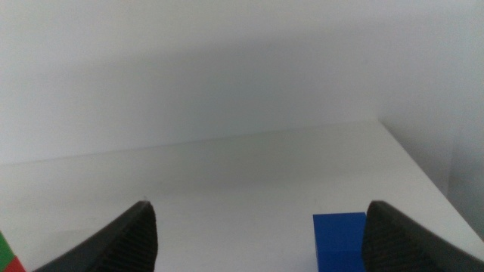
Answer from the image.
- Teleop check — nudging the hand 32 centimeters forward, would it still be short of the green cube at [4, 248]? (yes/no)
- No.
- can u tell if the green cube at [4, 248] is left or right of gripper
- Left, judging by the image.
